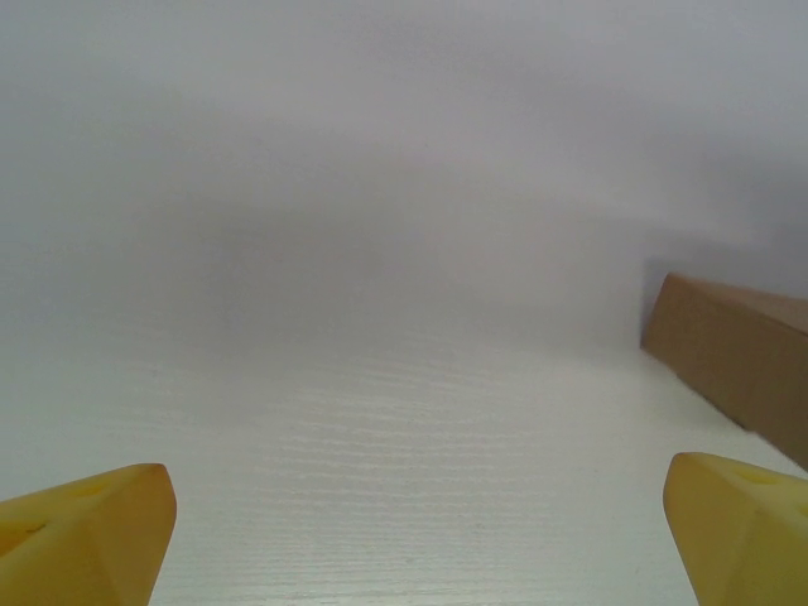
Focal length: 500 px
How far must the arm move sideways so the gripper is aligned with the brown cardboard paper box seen at x=759, y=346, in m? The left-right offset of the brown cardboard paper box seen at x=759, y=346 with respect to the end effector is 0.131 metres to the right.
How far ahead of the fingertips, along the approach axis, is the brown cardboard paper box seen at x=759, y=346, in m? The along-axis distance from the fingertips to the brown cardboard paper box seen at x=759, y=346 works out to 0.091 metres.
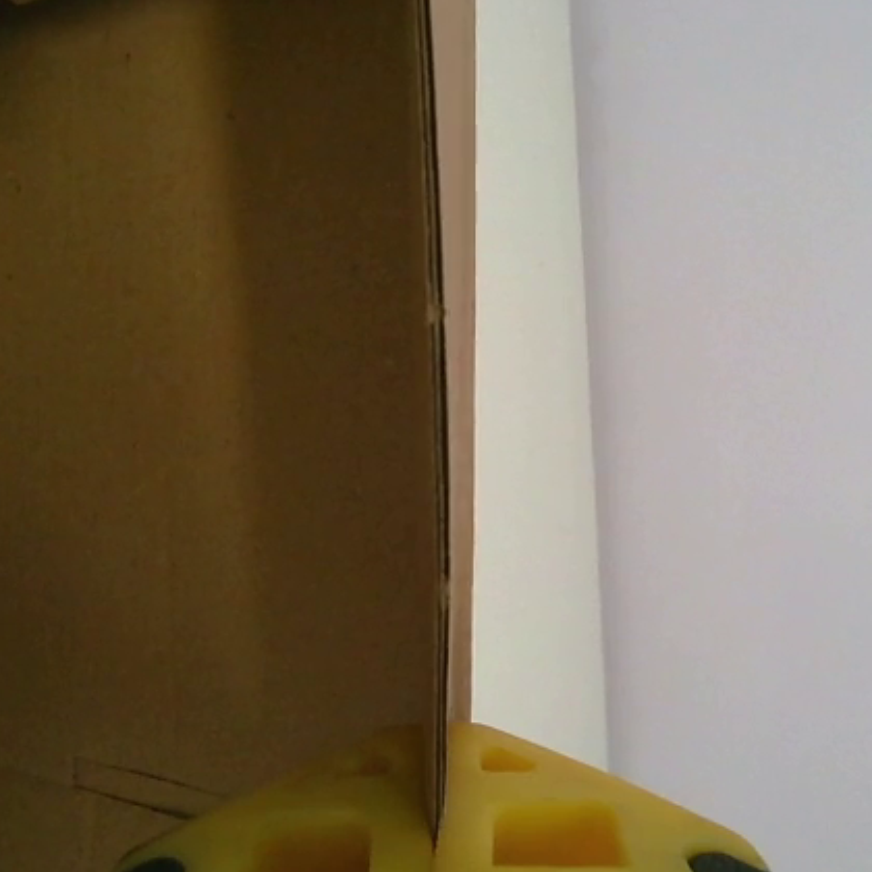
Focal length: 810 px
How far must the arm move sideways so the gripper is aligned with the brown cardboard paper box seen at x=113, y=248, in m? The left-right offset of the brown cardboard paper box seen at x=113, y=248 with respect to the end effector is 0.049 metres to the left.
How far ahead of the fingertips, along the approach axis, is the brown cardboard paper box seen at x=113, y=248, in m? The along-axis distance from the fingertips to the brown cardboard paper box seen at x=113, y=248 works out to 0.058 metres.
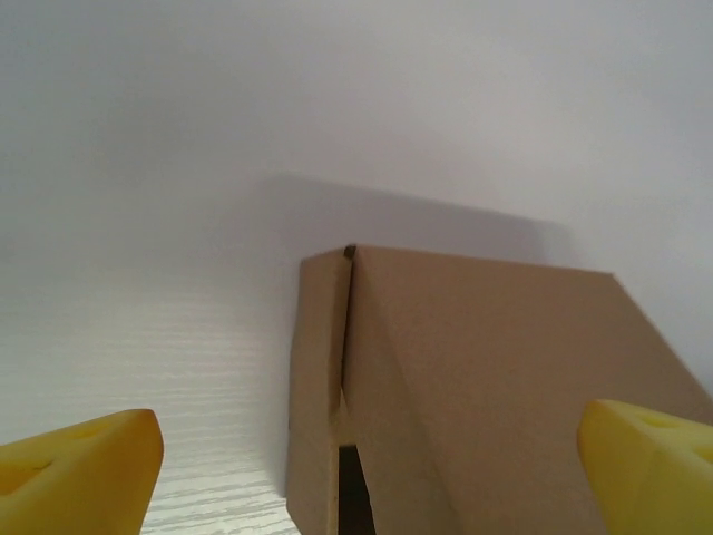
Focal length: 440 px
How far must the arm move sideways so the gripper is aligned with the brown cardboard paper box seen at x=457, y=367, in m? The left-right offset of the brown cardboard paper box seen at x=457, y=367 with respect to the end effector is 0.028 metres to the right.
How far ahead of the fingertips, along the approach axis, is the brown cardboard paper box seen at x=457, y=367, in m? The along-axis distance from the fingertips to the brown cardboard paper box seen at x=457, y=367 works out to 0.034 metres.
